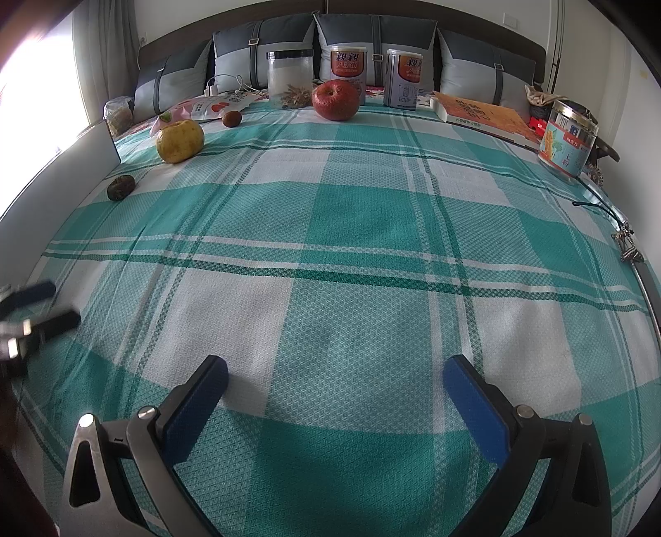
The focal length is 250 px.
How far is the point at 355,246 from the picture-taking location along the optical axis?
0.155 meters

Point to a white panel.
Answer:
[62, 165]

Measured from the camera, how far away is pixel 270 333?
0.391 feet

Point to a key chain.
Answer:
(625, 245)

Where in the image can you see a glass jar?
(569, 138)

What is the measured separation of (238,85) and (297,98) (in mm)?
892

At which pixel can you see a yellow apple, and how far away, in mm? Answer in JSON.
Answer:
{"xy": [180, 140], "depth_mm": 229}

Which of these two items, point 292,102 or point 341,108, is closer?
point 341,108

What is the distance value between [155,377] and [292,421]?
0.247 ft

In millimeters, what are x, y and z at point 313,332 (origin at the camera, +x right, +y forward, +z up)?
(-10, 120, -23)

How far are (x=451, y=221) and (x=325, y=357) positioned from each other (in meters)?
0.133

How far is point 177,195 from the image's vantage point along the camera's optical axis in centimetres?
20.1

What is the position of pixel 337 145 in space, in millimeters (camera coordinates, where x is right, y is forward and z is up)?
(4, 248, 151)

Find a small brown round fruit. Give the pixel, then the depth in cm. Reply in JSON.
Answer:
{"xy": [231, 119], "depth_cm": 30.9}

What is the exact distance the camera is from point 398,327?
0.121 m

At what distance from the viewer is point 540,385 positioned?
95mm

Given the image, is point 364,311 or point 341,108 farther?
point 341,108

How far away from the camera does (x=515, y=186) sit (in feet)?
0.695

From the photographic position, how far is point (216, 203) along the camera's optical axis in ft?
0.614

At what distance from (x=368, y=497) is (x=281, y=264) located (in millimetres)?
127

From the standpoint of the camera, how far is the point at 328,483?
0.078 m

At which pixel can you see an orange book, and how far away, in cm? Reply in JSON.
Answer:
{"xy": [483, 115], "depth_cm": 33.0}

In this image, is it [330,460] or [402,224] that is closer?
[330,460]
